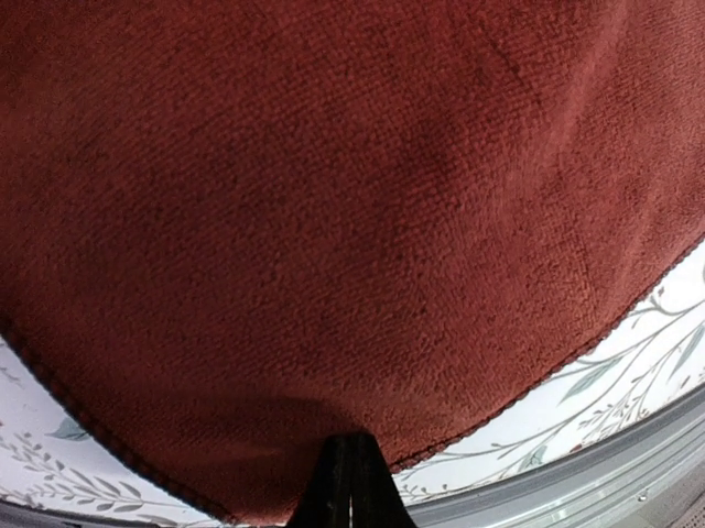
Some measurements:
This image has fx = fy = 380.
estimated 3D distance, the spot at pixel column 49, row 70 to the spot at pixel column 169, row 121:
0.027 m
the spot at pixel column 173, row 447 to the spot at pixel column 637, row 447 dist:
0.234 m
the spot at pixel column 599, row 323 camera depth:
0.094 m
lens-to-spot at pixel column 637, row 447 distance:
0.155 m
